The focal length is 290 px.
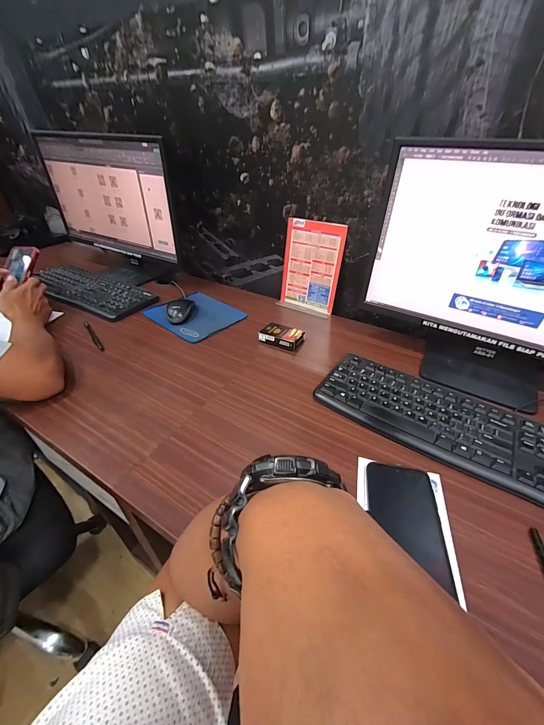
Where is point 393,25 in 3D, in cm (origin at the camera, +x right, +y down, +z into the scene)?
(19.3, -53.5, 46.6)

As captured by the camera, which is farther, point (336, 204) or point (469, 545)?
point (336, 204)

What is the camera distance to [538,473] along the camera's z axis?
1.272ft

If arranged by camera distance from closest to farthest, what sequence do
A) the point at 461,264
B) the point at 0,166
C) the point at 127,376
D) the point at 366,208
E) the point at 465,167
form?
the point at 465,167 < the point at 461,264 < the point at 127,376 < the point at 366,208 < the point at 0,166

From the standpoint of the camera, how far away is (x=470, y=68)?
44.5cm

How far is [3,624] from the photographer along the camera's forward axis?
56.3cm

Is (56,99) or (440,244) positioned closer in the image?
(440,244)

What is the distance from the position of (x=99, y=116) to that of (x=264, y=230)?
61.4 cm

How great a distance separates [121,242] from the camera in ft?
2.92

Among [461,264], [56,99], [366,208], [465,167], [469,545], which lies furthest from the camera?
[56,99]

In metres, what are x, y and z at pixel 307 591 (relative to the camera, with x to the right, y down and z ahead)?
(0.009, 0.058, 0.074)

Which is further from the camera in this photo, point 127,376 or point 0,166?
point 0,166

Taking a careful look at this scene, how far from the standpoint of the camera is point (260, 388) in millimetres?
539

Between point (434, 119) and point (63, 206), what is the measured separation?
1.05 metres

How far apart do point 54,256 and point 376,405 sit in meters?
1.38

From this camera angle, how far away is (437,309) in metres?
0.55

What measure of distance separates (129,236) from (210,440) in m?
0.71

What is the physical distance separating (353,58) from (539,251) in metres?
0.45

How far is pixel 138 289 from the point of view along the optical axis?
2.704 ft

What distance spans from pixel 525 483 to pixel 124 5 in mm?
1200

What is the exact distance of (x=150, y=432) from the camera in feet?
1.49

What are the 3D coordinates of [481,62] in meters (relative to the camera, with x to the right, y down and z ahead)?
(0.312, -0.447, 0.437)

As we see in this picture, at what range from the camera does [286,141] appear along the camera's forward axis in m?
0.63
